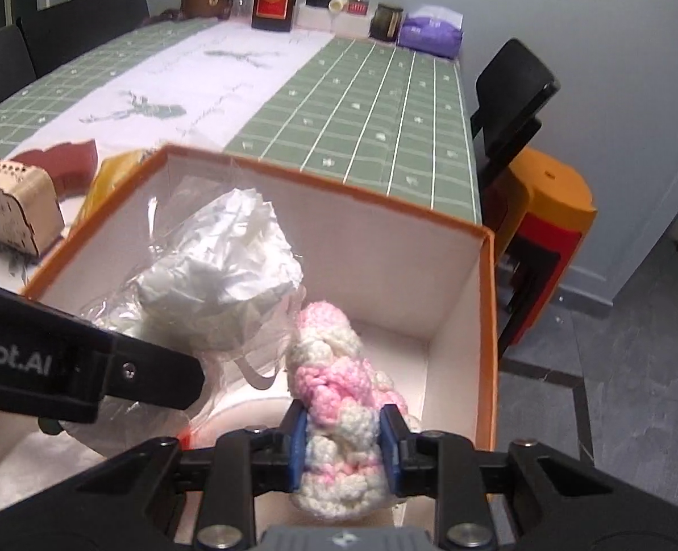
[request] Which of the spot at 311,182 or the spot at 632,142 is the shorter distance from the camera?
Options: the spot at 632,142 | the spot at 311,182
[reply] the spot at 311,182
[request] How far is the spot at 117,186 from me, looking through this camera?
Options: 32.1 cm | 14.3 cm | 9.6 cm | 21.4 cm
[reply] 21.4 cm
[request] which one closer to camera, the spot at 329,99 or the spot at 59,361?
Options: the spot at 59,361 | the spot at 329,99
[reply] the spot at 59,361
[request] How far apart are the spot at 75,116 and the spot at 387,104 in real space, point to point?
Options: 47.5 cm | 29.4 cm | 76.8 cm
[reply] 47.5 cm
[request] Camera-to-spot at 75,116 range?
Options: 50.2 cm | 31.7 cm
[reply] 50.2 cm
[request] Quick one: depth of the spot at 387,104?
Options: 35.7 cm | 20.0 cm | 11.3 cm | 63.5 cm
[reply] 63.5 cm
